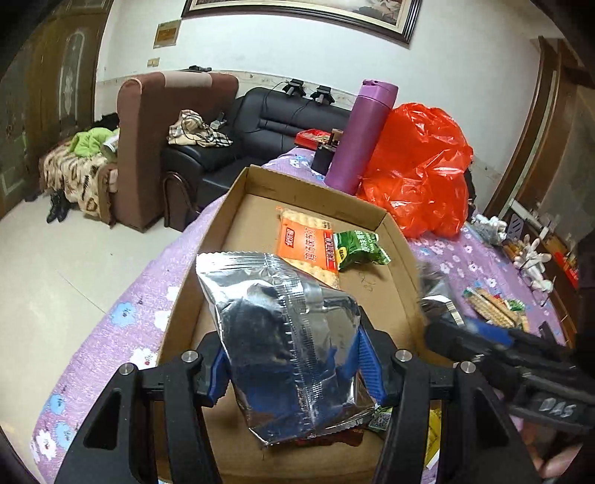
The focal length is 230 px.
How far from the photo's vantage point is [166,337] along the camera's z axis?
0.317 ft

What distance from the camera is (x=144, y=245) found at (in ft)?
3.705

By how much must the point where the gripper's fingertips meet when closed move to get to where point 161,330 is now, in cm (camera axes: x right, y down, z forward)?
(-9.3, 2.0, 0.1)

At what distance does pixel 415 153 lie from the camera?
0.331 meters

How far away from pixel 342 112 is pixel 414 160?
4.256 ft

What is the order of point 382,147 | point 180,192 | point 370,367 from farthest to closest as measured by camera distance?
point 180,192 → point 382,147 → point 370,367

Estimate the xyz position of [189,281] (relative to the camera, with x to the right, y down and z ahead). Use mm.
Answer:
(-67, 19, 131)

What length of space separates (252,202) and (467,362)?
0.265 m

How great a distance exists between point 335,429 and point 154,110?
49.85 inches

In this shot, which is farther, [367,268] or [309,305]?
[367,268]

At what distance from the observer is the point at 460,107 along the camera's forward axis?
1153mm

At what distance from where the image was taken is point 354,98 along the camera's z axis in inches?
53.87

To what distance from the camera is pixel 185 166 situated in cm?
103.3

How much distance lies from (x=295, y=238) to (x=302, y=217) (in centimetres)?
4.3

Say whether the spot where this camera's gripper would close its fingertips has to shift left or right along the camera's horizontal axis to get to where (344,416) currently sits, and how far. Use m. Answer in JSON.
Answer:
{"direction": "right", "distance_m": 0.023}

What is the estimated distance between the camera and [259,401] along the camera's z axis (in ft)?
0.265

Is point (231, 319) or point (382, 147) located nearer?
point (231, 319)

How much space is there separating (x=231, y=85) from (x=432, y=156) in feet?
5.309

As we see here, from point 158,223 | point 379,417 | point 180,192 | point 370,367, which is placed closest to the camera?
point 370,367

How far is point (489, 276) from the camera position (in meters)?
0.327

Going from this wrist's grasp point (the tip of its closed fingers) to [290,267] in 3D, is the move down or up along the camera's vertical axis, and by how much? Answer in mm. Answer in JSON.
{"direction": "up", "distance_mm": 28}

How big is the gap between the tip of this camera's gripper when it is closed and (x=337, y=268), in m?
0.076

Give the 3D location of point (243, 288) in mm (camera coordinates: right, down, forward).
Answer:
(-20, 14, 85)

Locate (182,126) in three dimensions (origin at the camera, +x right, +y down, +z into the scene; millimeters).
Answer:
(-611, -663, 974)

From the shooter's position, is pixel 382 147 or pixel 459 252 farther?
pixel 382 147

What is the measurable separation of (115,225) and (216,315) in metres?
1.603

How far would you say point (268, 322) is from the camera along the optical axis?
82 mm
